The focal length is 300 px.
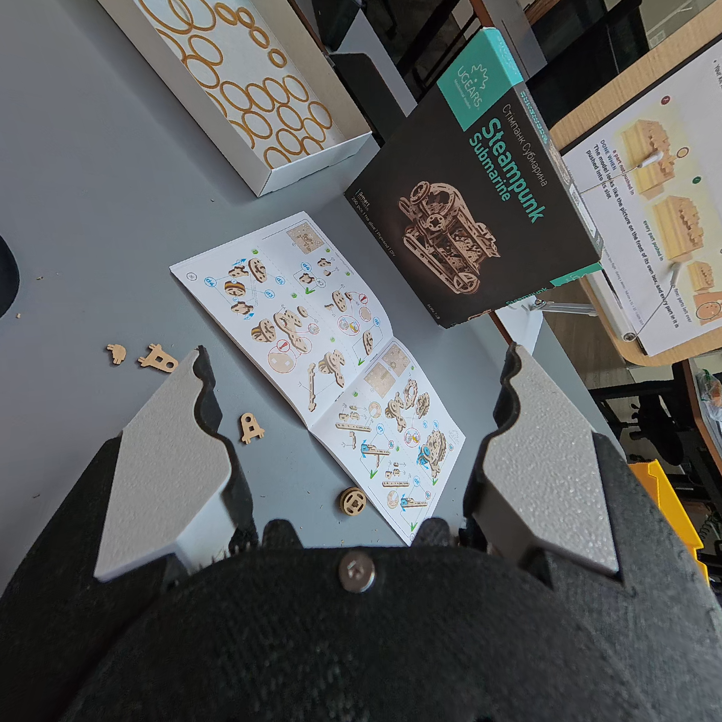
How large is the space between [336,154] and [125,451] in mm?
337

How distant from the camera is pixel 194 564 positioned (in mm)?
61

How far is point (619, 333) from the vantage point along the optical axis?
1.277 ft

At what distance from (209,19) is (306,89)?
0.321 ft

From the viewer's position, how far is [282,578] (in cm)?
4.9

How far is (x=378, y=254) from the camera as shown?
1.131 feet

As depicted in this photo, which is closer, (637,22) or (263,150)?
(263,150)

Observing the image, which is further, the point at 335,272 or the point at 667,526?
the point at 335,272

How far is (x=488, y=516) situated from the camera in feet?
0.222

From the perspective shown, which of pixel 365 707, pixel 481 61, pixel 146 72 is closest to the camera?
pixel 365 707

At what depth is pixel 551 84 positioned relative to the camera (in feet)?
3.048

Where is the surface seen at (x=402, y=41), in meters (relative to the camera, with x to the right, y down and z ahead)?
(0.310, -2.365, 2.242)

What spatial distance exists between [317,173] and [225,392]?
0.811 feet

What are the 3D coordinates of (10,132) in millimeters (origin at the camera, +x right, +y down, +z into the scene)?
(-201, -131, 174)

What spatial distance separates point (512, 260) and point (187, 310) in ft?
0.914

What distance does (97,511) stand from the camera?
6.3 centimetres

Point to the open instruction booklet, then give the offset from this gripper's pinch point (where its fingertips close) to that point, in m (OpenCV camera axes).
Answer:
[312,351], offset (-0.038, 0.006, 0.095)

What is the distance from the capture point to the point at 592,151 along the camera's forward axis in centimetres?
32.2
